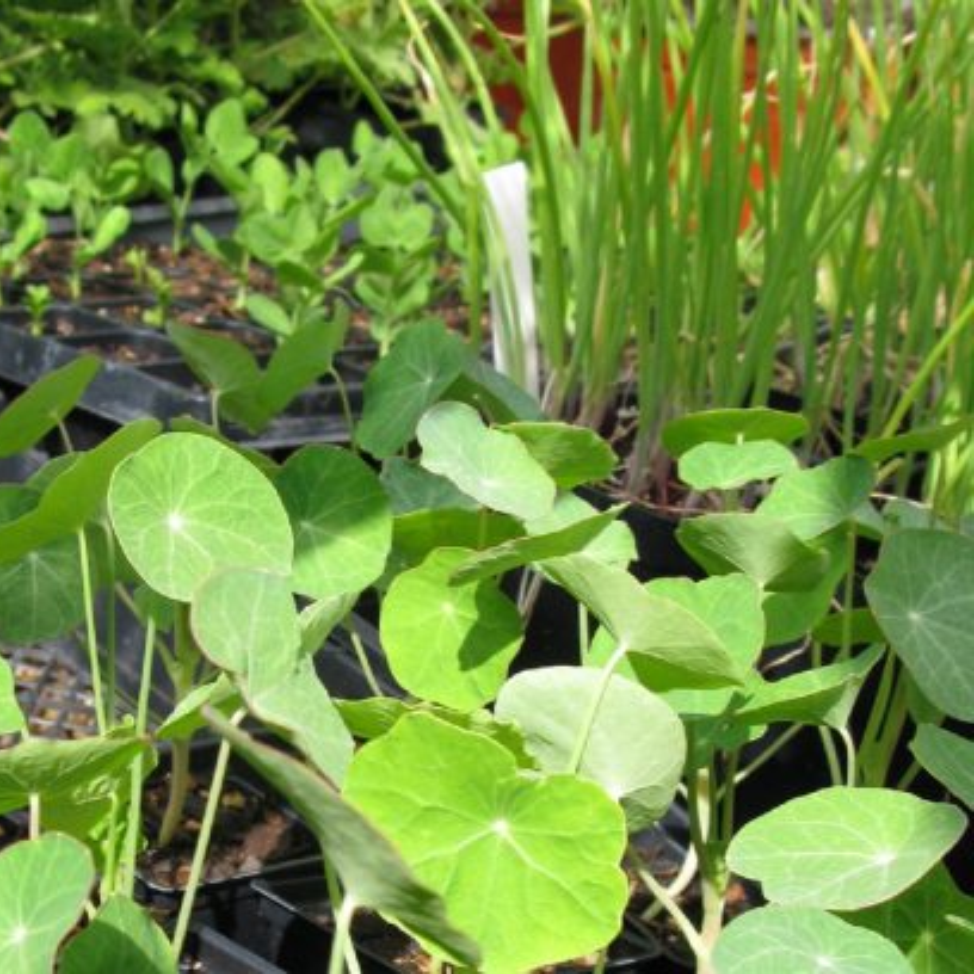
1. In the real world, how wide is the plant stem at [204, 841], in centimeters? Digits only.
0.3
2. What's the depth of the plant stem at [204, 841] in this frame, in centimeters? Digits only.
60.1
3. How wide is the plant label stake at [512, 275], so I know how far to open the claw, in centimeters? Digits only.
1.6
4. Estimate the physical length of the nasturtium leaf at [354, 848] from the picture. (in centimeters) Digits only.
6.9
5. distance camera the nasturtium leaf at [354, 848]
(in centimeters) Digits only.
49.7
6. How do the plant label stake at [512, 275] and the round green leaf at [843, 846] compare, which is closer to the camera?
round green leaf
